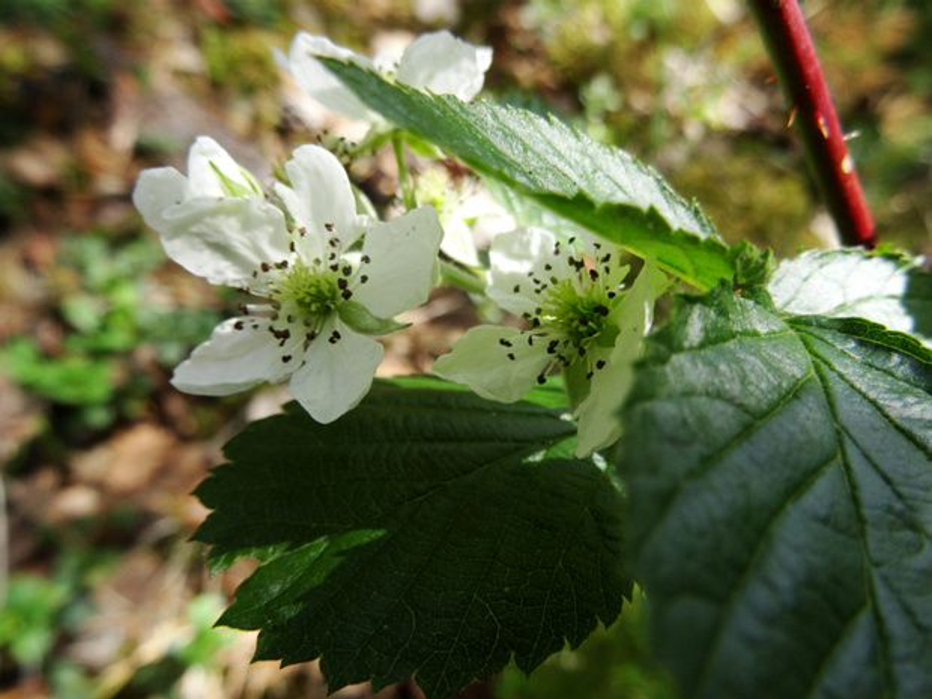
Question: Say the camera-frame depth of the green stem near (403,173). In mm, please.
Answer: 94 millimeters.

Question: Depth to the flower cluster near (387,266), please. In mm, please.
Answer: 86 millimeters.

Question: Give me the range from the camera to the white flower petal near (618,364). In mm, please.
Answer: 74 millimeters.

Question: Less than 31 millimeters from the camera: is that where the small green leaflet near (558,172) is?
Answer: No.

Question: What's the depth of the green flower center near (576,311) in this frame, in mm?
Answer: 88 millimeters.

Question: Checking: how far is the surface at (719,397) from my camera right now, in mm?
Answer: 63 millimeters.

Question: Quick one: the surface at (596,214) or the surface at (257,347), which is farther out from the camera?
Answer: The surface at (257,347).

